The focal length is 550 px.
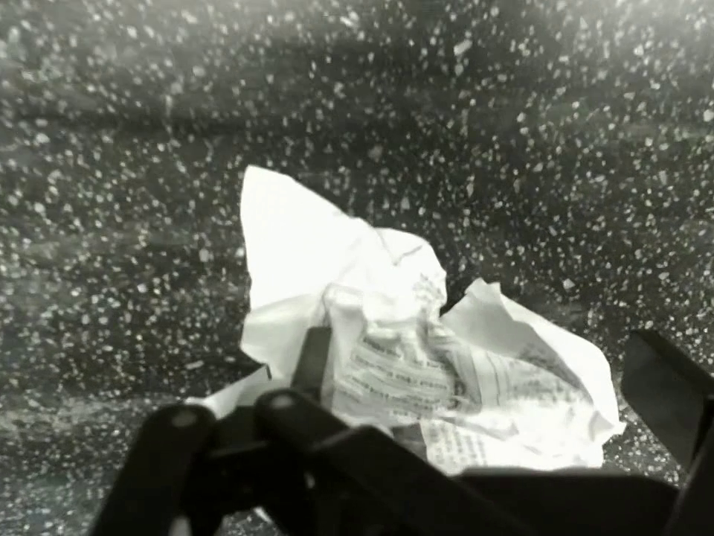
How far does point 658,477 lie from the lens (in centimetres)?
22.5

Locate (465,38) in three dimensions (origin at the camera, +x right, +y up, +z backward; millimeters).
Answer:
(32, 67, -158)

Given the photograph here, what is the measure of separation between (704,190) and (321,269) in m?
0.129

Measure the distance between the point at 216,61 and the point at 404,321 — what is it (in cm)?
9.5

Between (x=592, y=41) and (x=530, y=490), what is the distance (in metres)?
0.131

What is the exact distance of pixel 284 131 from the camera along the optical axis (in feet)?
0.547

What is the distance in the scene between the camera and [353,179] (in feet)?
0.568

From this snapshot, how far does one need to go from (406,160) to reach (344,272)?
0.132 ft

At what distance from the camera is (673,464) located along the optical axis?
0.223 meters

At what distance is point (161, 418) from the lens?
108mm

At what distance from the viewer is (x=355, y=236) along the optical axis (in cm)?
17.6

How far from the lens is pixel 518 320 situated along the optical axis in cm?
17.8

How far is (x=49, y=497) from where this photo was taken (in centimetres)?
22.2

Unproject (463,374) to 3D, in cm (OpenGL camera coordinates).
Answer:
(3.4, -3.3, -16.9)

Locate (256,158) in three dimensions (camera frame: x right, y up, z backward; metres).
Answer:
(-0.031, 0.034, -0.170)

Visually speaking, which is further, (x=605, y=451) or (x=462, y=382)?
(x=605, y=451)

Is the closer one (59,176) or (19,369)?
(59,176)

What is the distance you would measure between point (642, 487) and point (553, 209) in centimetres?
10.6

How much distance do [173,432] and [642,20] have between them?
16.5 centimetres

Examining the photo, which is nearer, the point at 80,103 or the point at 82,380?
the point at 80,103

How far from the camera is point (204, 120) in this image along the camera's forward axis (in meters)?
0.165
